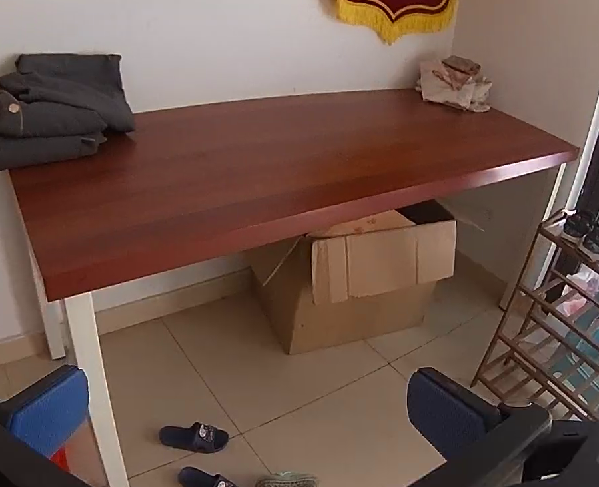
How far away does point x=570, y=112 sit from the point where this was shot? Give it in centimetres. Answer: 173.7 centimetres.
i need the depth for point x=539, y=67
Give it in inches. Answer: 70.0 inches.
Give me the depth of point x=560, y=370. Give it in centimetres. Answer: 163.5 centimetres.
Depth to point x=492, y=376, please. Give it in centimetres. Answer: 173.9 centimetres.
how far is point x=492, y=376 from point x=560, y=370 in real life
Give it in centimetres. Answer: 27.1 centimetres.
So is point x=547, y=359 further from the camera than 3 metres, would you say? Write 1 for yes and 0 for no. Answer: 0
